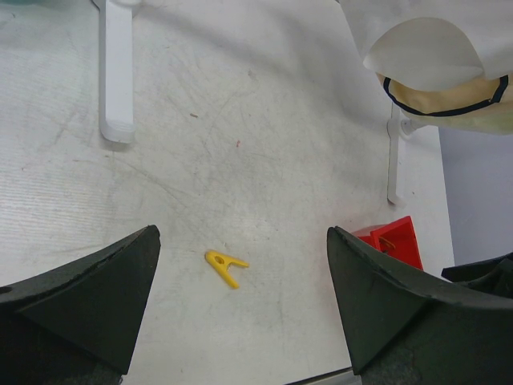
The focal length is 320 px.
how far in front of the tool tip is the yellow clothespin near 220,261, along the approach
10.2 cm along the approach axis.
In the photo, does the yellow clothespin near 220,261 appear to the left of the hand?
yes
